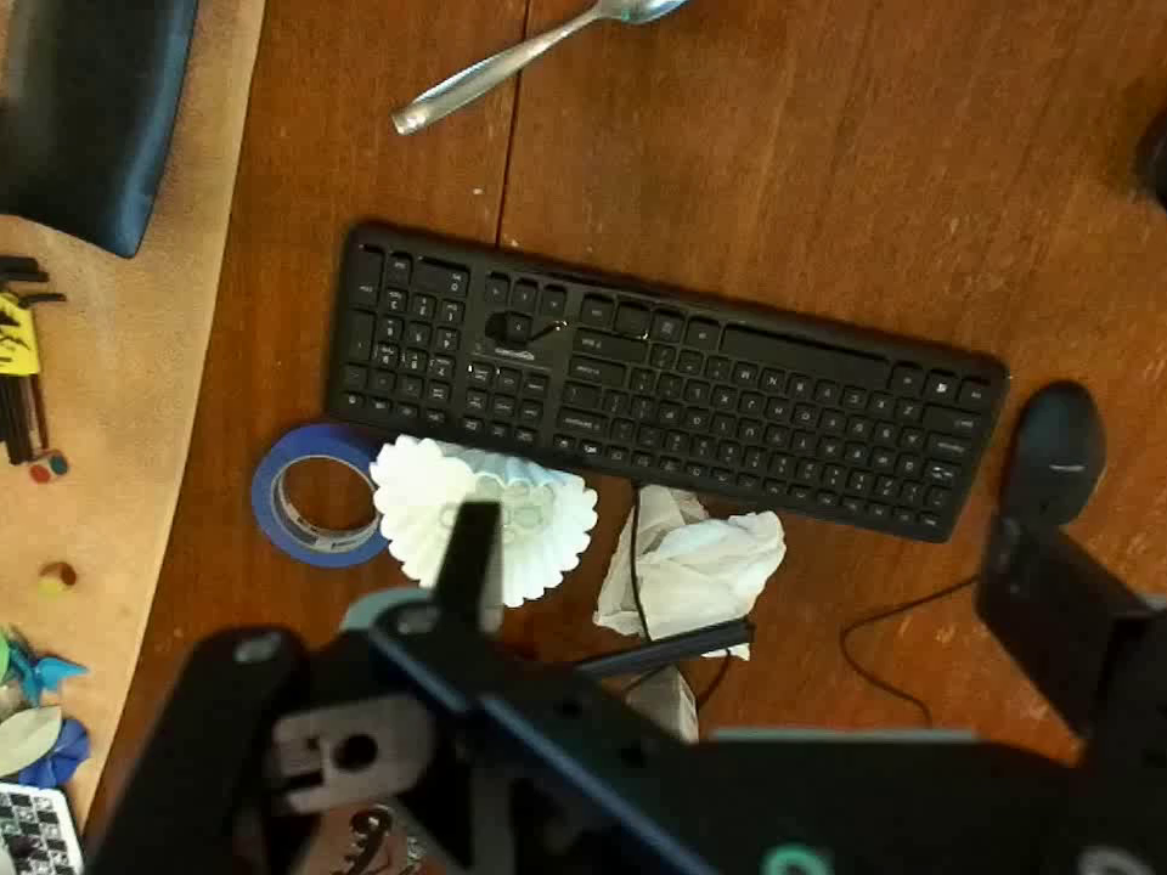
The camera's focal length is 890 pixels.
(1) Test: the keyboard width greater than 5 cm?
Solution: Yes
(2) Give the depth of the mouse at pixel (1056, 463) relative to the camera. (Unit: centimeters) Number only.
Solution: 60
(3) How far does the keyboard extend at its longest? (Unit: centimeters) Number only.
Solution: 45
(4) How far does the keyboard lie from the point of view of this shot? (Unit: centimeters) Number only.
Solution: 60
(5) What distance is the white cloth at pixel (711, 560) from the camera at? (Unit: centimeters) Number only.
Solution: 66
